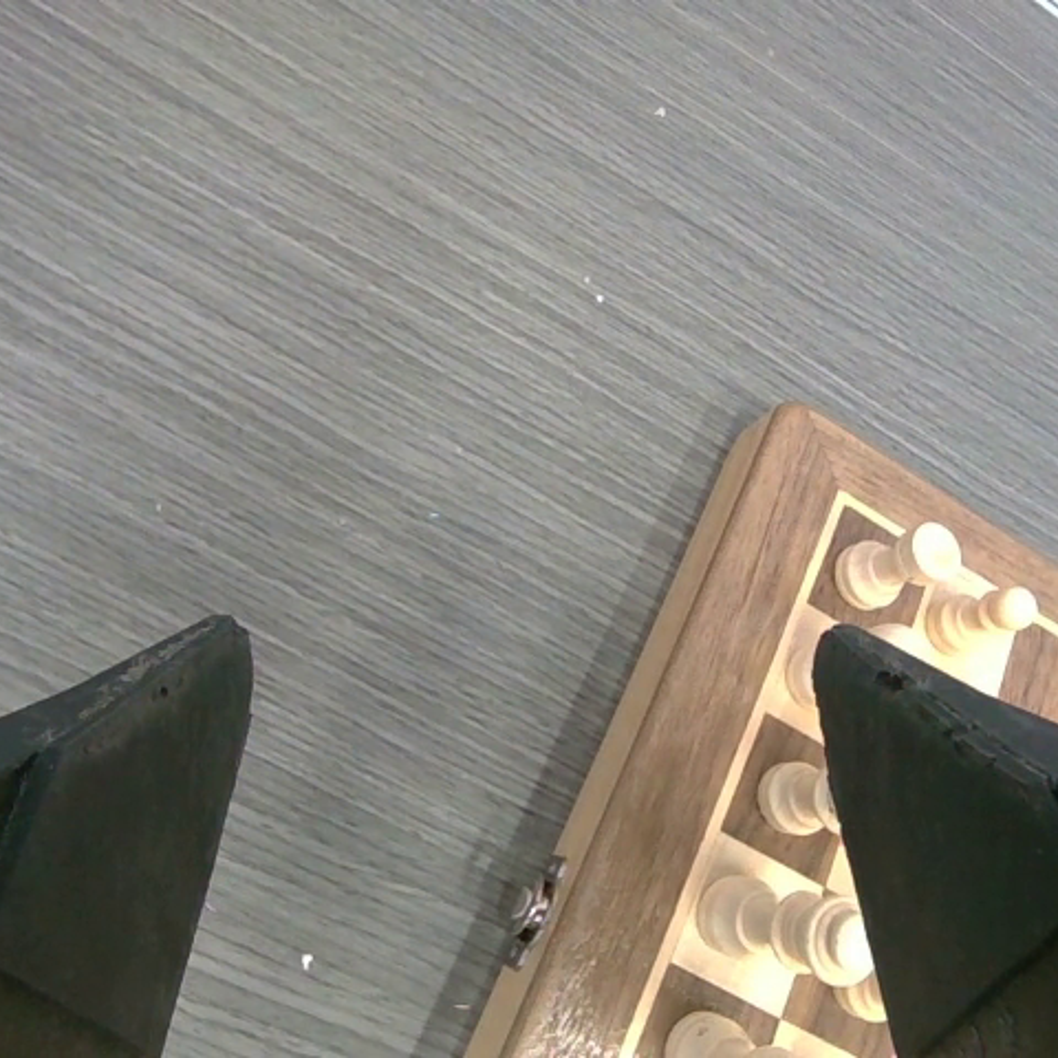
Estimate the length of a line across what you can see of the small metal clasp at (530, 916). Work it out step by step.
Actual size ≈ 2.6 cm
Edge pixels: (507, 964), (560, 858)
Size in the image = √((560 − 507)² + (964 − 858)²) = 119 px
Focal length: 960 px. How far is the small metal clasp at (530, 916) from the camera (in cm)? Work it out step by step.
Distance = focal length × actual size / size in the image = 960 × 2.6 / 119 = 21.0 cm
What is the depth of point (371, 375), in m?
0.24
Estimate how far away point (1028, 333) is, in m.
0.32
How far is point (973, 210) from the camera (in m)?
0.33
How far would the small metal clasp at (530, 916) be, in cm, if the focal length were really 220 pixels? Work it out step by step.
Distance = focal length × actual size / size in the image = 220 × 2.6 / 119 = 4.8 cm
